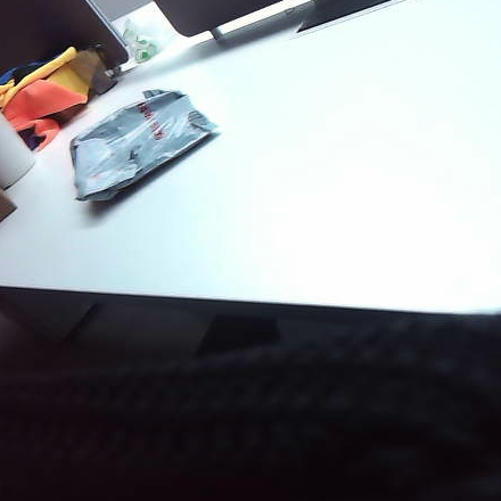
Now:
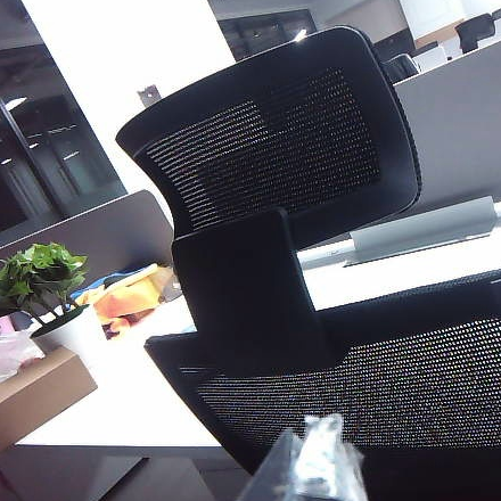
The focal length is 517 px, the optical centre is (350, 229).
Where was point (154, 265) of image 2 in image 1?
[71, 50]
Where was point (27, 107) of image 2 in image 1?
out of view
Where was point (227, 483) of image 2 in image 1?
hidden
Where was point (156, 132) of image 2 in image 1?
out of view
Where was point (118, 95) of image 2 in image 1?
out of view
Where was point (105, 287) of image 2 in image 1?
[15, 82]
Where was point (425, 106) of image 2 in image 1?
out of view
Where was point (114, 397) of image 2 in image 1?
[33, 219]
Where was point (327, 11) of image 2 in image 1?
out of view
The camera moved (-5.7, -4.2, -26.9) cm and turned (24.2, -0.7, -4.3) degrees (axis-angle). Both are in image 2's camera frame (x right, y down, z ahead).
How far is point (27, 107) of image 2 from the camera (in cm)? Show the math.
Same point in image 1: out of view, so can't triangulate
Estimated depth ≈ 440.1 cm
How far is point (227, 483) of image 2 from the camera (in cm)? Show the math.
Same point in image 1: hidden, so can't triangulate
Estimated depth ≈ 132.6 cm
